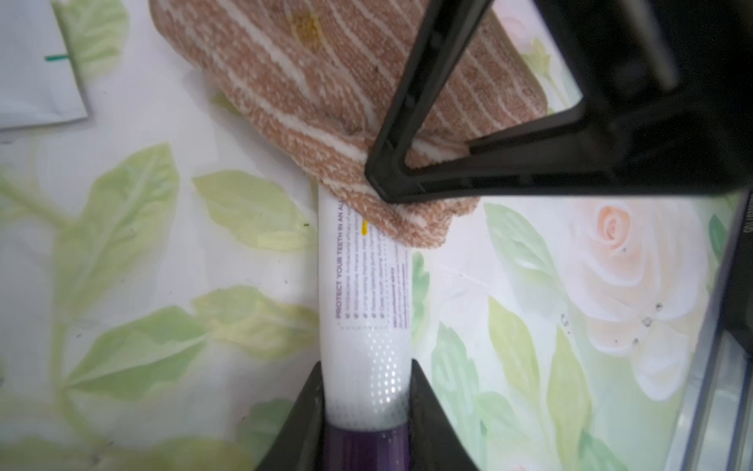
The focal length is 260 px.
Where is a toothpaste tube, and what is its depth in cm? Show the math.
Pixel: (363, 293)
Endpoints: (320, 329), (410, 328)
Apparent size = sqrt((410 - 320)^2 + (329 - 328)^2) = 90 px
Actual size ≈ 2.9 cm
Distance from the camera = focal length * actual size / apparent size = 260 * 2.9 / 90 = 8.4 cm
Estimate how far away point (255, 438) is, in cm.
8.7
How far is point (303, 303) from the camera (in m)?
0.099
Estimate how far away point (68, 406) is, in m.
0.076
